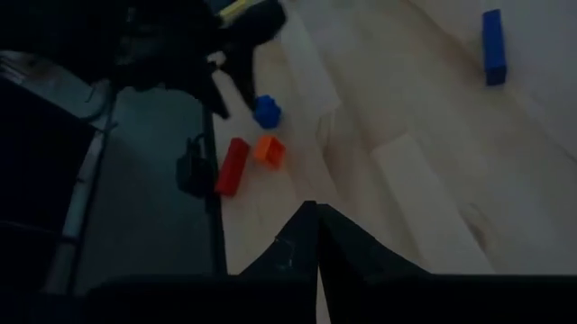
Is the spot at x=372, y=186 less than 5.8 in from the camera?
no
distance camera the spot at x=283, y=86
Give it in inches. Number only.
16.9
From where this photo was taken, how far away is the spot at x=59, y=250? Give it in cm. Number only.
207.9
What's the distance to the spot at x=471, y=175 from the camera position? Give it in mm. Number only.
255
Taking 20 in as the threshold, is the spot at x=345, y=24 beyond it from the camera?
no
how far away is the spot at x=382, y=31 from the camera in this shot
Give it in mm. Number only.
385
